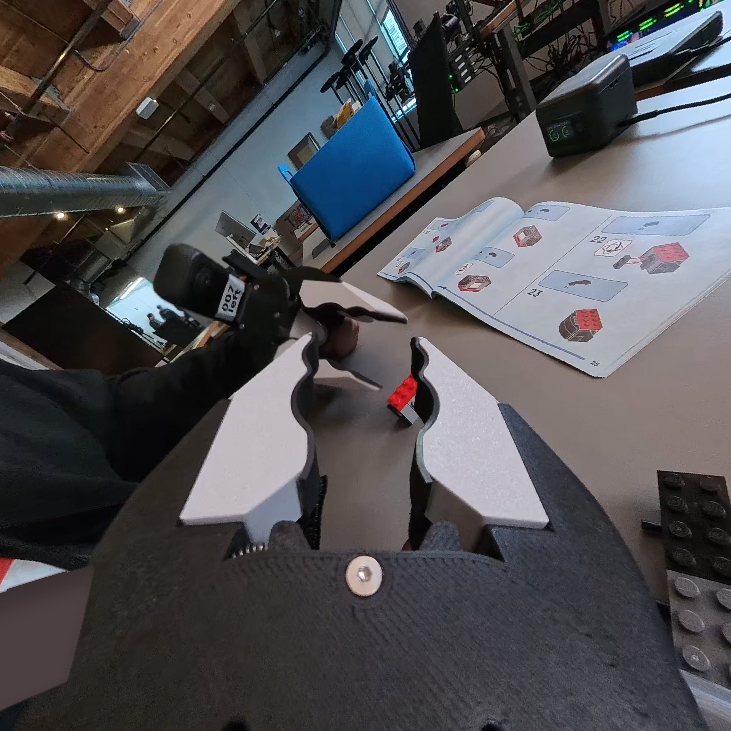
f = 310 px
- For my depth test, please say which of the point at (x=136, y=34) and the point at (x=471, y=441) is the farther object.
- The point at (x=136, y=34)
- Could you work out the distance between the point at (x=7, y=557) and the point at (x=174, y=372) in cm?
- 21.4 centimeters
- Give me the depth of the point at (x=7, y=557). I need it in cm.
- 19.1 centimeters
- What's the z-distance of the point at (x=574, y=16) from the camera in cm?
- 195.5 centimeters
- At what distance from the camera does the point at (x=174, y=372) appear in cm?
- 37.4 centimeters
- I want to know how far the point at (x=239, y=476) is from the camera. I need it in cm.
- 7.0 centimeters
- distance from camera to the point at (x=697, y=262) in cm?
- 16.7 centimeters
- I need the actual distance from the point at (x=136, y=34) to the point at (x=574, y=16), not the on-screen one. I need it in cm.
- 418.6 centimeters
